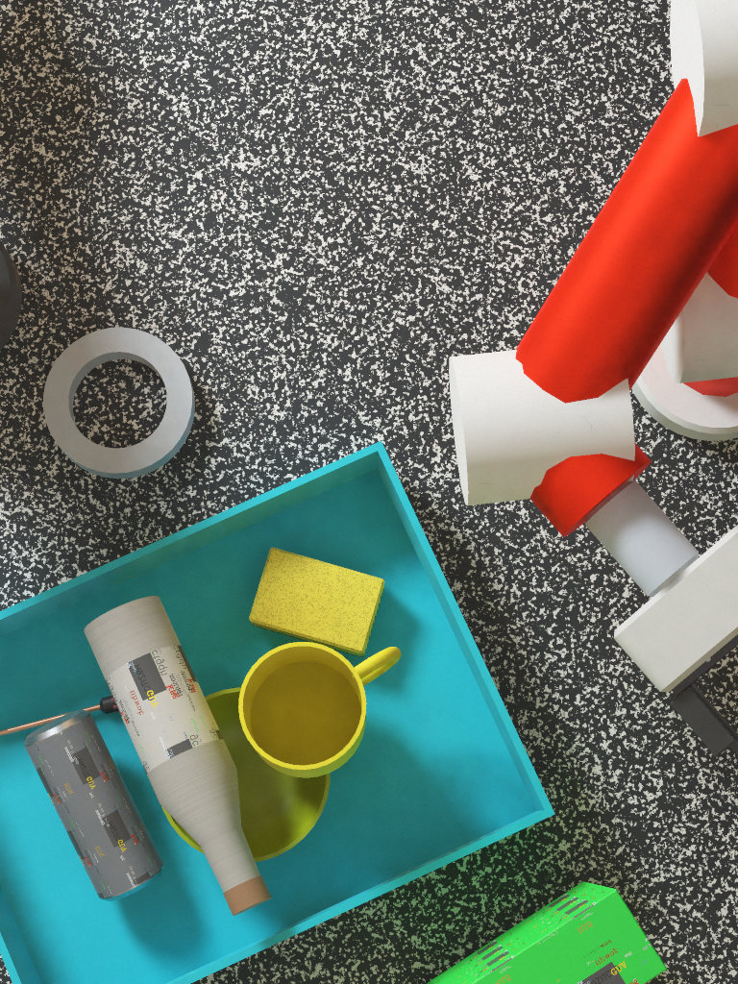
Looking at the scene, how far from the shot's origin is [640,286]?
4.170 feet

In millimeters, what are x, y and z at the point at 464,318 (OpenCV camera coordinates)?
(75, -137, 1565)

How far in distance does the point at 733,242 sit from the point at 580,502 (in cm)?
19.9

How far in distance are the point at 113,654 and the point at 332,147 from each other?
1.487ft

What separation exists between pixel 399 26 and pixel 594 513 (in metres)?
0.495

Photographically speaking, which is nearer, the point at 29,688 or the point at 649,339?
the point at 649,339

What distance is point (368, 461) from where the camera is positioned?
1.498 m

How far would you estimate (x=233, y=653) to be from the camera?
1518 mm

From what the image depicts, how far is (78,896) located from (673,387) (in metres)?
0.591

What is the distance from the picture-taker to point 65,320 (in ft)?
5.135

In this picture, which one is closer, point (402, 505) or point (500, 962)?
point (500, 962)

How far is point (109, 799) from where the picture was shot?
4.715 ft

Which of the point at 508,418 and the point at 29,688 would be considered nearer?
the point at 508,418

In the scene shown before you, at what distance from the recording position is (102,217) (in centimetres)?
157.9

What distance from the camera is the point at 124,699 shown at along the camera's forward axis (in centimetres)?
141.8

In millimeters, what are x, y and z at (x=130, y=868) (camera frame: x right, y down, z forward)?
(-173, 272, 1437)

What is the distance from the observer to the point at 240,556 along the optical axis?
153.0 centimetres
